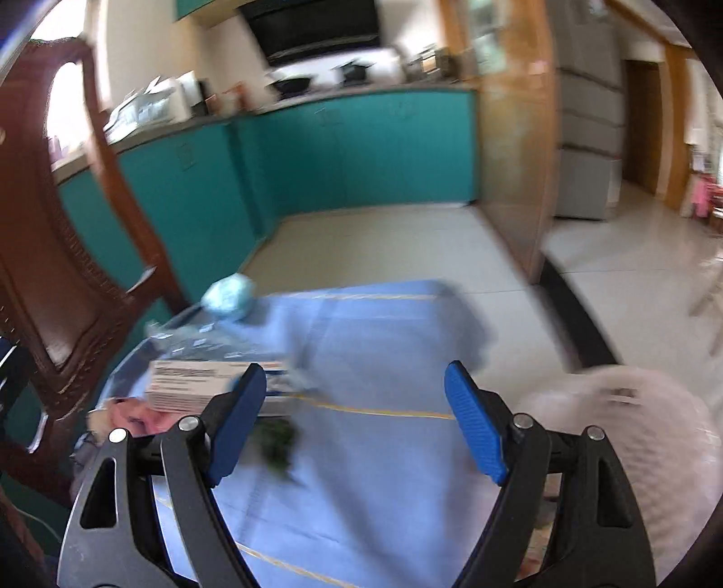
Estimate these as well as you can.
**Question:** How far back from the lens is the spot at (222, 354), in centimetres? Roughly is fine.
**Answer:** ~25 centimetres.

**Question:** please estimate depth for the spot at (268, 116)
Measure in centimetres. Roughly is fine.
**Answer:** ~134 centimetres.

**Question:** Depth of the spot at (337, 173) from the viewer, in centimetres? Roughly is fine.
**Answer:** ~154 centimetres.

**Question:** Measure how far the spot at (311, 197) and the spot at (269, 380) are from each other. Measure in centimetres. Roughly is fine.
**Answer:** ~158 centimetres.

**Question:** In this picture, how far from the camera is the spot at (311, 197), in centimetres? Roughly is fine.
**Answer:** ~165 centimetres.

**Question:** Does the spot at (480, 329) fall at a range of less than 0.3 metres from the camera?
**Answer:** No.

